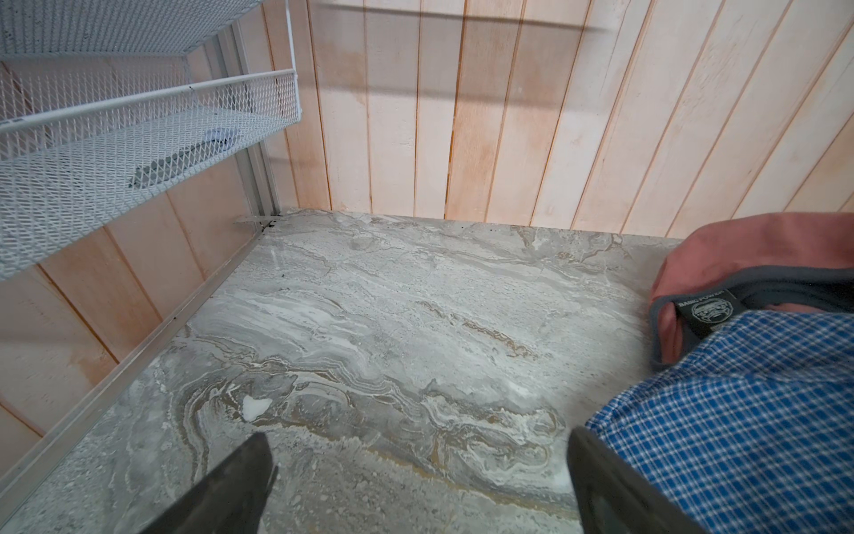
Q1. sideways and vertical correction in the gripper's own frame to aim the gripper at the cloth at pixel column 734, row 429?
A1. You'd move 0.170 meters right and 0.054 meters down.

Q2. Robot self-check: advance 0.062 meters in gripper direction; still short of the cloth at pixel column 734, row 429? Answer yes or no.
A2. no

